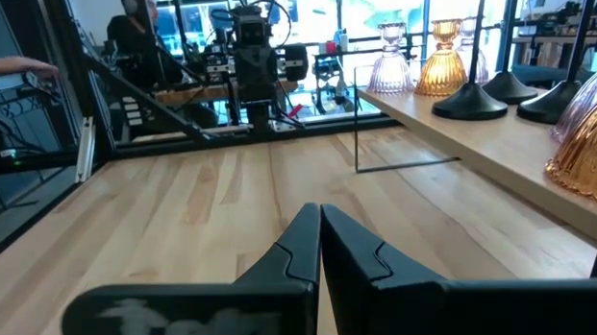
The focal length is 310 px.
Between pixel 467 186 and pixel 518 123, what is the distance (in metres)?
0.220

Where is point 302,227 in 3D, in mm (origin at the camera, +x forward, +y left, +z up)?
(84, -1, -16)

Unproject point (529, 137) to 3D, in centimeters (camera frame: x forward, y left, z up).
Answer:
(23.8, -17.7, 2.3)

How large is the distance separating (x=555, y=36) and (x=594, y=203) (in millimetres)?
4040

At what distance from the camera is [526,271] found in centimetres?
30.7

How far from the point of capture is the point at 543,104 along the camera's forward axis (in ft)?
0.885

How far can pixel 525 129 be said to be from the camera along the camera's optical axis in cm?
25.4

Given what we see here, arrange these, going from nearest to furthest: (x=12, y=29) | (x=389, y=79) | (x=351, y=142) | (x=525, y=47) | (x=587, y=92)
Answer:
(x=587, y=92)
(x=389, y=79)
(x=351, y=142)
(x=12, y=29)
(x=525, y=47)

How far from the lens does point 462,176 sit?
50.4 centimetres

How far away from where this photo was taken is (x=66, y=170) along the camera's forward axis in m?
0.699

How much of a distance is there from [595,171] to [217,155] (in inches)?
25.24

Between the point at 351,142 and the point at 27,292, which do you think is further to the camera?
the point at 351,142

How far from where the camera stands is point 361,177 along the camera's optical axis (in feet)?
1.753

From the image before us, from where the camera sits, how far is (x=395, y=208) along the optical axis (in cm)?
43.2

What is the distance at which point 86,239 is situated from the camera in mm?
426

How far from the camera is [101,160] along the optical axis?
2.332 feet

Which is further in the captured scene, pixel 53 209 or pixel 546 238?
pixel 53 209

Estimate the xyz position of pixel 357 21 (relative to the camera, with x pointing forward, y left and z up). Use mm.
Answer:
(3875, -731, 1822)

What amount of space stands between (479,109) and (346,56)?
4060mm

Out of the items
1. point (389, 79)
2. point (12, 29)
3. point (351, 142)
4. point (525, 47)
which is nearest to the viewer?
point (389, 79)

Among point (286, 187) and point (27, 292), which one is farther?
point (286, 187)

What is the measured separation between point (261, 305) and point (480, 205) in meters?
0.462

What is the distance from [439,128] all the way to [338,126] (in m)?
0.501
